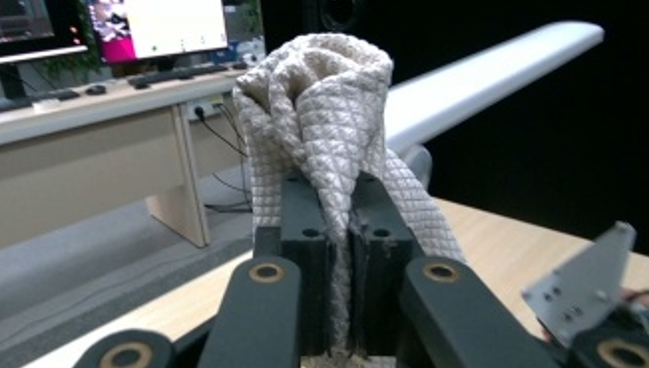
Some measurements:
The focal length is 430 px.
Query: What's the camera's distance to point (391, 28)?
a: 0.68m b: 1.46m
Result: b
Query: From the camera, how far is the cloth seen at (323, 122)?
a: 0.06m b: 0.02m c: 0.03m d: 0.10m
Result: d
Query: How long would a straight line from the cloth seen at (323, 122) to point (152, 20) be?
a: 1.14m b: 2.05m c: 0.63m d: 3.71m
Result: b
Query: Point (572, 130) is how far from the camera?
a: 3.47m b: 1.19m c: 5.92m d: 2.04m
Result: b
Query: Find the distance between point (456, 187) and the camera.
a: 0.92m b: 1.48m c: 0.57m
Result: b
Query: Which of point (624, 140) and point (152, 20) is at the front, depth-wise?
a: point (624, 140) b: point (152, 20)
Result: a
